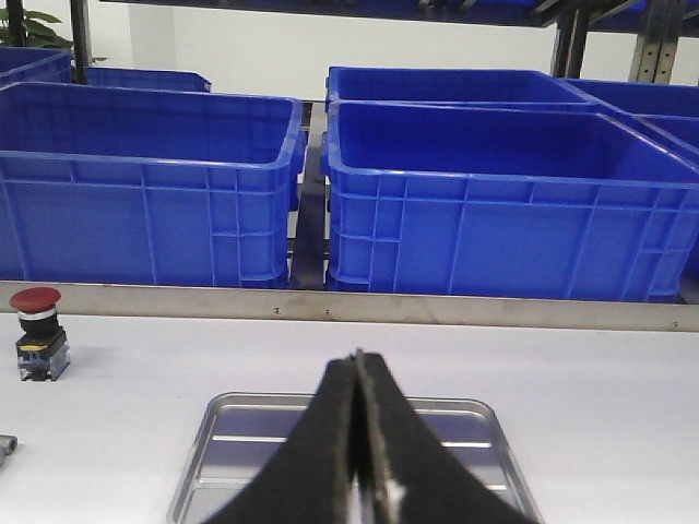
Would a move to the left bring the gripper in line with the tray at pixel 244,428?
Yes.
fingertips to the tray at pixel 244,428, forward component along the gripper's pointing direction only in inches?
9.9 inches.
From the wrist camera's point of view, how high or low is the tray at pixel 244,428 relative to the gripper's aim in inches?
Down 8.3 inches.
